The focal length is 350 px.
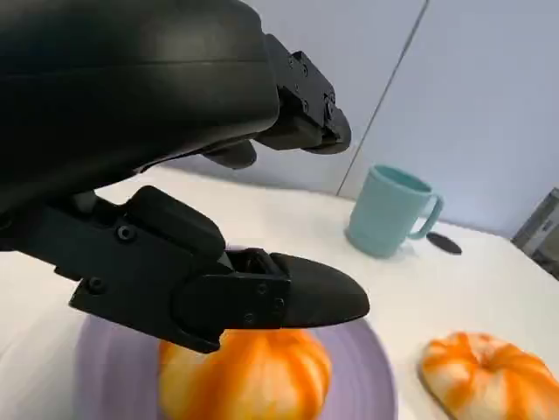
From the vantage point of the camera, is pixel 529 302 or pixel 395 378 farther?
pixel 529 302

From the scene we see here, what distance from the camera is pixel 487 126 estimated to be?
0.451m

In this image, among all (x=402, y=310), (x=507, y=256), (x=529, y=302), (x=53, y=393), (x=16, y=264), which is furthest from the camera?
(x=507, y=256)

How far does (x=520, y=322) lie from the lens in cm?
35.6

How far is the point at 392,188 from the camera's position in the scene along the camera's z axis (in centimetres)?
34.1

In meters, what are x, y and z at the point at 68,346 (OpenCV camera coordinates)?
(-0.128, 0.081, 0.203)

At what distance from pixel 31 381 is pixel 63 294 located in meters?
0.066

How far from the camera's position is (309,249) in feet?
1.187

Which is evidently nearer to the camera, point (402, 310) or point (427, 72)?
point (402, 310)

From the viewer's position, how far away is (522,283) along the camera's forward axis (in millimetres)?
432

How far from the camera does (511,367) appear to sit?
0.237 metres

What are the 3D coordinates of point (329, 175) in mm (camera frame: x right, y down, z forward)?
(63, -50, 479)

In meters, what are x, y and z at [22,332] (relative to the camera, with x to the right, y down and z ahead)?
(-0.157, 0.073, 0.204)

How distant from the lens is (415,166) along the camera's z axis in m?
0.482

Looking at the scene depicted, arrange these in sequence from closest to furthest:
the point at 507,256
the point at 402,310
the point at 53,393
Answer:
the point at 53,393
the point at 402,310
the point at 507,256

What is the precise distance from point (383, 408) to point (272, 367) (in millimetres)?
84

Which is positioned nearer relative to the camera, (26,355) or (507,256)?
(26,355)

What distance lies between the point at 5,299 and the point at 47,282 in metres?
0.026

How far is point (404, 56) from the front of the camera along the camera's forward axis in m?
0.394

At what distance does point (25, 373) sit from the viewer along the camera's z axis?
0.184m

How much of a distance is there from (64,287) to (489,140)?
510mm

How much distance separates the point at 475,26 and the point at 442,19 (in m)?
0.041

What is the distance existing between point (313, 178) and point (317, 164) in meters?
0.022
